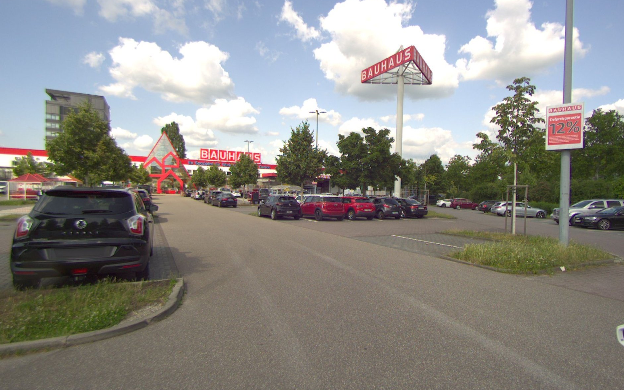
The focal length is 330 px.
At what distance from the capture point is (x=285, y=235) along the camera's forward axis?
11.3 metres

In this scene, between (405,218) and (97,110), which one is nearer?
(97,110)

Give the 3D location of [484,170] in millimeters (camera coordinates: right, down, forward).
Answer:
(38175, -5268, 71746)

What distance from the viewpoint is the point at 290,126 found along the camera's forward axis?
2453 centimetres

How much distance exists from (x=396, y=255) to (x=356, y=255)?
103 centimetres

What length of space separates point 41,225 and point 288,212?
15.1 metres

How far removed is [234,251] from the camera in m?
7.92

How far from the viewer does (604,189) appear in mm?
32583

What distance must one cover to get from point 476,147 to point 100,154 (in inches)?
748

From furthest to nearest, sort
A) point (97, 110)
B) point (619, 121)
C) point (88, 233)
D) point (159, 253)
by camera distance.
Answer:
point (619, 121)
point (97, 110)
point (159, 253)
point (88, 233)

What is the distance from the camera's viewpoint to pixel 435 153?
68.5 metres

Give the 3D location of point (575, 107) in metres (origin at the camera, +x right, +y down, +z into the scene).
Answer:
(6.99, -2.24, 8.63)

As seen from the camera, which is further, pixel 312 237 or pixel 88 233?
pixel 312 237

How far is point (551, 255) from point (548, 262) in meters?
0.73

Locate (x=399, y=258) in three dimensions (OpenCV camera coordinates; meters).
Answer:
(2.04, 1.43, 7.63)

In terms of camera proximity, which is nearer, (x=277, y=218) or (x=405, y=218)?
(x=277, y=218)

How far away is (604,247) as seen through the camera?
10421 millimetres

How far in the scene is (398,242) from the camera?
1030cm

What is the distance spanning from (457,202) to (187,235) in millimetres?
44936

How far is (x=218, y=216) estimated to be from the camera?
18.4 meters

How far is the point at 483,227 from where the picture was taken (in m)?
16.4

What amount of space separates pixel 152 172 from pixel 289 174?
65.0 metres

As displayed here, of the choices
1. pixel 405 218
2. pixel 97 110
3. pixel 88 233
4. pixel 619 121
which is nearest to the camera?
pixel 88 233
